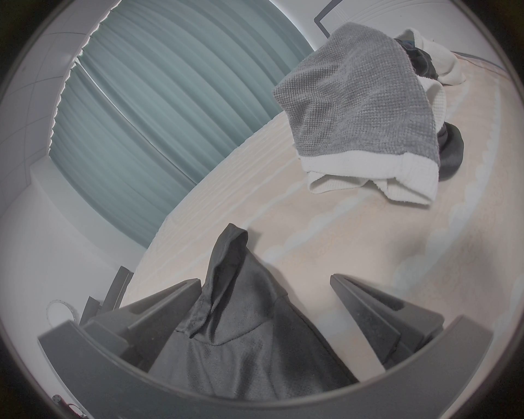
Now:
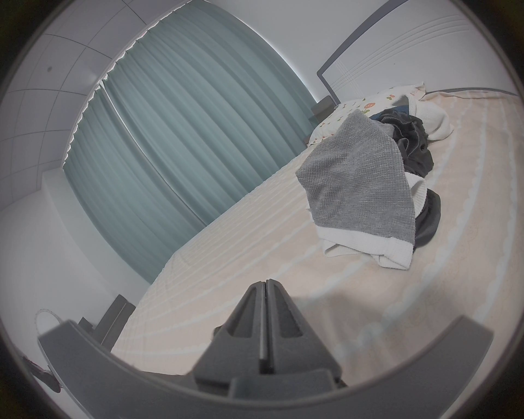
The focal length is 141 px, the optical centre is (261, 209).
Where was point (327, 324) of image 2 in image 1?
[307, 284]
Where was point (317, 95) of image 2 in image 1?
[315, 43]
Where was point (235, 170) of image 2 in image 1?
[225, 124]
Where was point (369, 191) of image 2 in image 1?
[367, 99]
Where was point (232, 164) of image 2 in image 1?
[220, 118]
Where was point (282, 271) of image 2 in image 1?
[257, 215]
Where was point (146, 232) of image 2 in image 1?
[138, 200]
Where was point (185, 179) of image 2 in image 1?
[171, 138]
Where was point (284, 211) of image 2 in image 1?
[269, 154]
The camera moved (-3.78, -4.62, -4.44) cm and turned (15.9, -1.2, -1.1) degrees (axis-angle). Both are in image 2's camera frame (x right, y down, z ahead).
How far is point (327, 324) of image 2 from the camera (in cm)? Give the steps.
Match in image 1: (307, 284)
Lens distortion: too large to triangulate
Depth ≈ 12.0 cm
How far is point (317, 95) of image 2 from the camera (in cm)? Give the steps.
Match in image 1: (315, 43)
Lens distortion: too large to triangulate
Depth ≈ 110.4 cm
